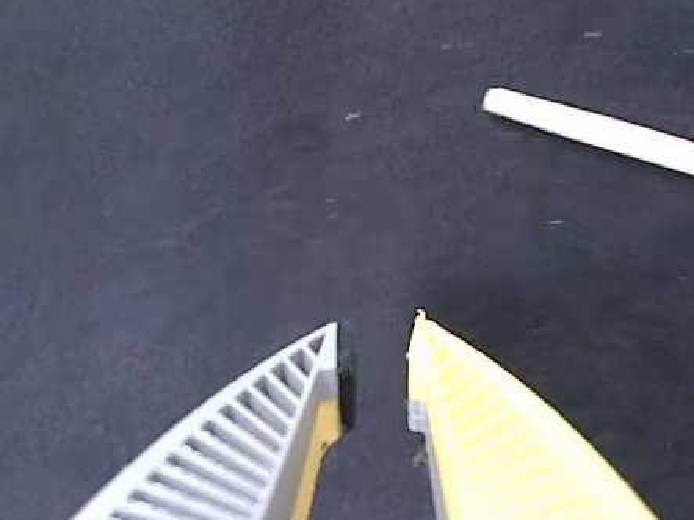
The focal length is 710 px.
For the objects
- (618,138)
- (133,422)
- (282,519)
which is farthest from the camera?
(133,422)

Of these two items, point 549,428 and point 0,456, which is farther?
point 0,456

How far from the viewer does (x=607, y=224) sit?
0.427 ft

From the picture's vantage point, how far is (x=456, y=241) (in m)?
0.14

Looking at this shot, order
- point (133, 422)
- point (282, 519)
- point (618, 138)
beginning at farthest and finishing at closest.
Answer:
point (133, 422) → point (618, 138) → point (282, 519)

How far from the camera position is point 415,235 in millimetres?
138

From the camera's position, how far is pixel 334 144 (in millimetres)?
141

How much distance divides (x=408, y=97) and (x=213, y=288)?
0.180 feet

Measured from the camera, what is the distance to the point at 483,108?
0.13 metres

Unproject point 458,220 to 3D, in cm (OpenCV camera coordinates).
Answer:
(2.1, -0.8, 13.6)

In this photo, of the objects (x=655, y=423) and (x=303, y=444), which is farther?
(x=655, y=423)

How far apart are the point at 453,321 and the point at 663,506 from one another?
51 millimetres

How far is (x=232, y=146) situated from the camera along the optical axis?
14.5 centimetres

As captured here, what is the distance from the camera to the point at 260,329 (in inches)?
5.73

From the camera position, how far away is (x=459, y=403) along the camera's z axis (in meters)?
0.10

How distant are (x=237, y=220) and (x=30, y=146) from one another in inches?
1.89

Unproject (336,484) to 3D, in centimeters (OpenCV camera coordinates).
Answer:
(-0.2, 4.4, 14.4)

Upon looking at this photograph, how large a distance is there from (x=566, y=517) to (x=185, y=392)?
8.9 cm

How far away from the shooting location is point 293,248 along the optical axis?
0.470ft

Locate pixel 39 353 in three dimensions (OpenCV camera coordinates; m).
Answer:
(-0.065, 0.020, 0.156)

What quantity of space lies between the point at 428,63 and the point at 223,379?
0.247 ft

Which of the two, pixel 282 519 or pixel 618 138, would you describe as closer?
pixel 282 519
